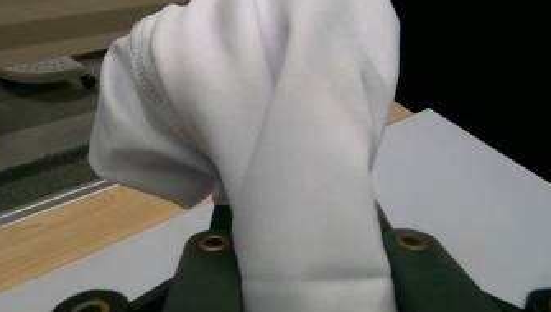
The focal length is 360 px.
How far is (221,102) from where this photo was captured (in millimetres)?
80

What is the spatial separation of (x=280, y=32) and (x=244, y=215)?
0.138ft

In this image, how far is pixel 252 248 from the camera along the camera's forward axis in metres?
0.069

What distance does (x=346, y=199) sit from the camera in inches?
2.75

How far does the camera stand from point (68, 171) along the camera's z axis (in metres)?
1.224

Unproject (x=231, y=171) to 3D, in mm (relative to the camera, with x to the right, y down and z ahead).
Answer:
(-10, 3, 77)

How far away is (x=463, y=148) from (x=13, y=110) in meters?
1.638

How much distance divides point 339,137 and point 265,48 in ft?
0.089

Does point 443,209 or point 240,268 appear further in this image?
point 443,209

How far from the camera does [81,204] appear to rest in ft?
1.316

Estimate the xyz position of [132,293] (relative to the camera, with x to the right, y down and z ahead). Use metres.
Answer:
(-0.130, 0.124, 0.312)

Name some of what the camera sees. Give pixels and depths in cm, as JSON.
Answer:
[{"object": "white cloth", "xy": [293, 158], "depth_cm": 7.1}]

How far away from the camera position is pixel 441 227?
42.3 cm

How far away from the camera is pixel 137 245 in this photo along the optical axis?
1.147 feet

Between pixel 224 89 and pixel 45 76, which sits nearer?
pixel 224 89

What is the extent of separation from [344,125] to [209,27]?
0.133 feet

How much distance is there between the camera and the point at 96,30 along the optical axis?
120.1cm

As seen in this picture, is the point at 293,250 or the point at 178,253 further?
the point at 178,253
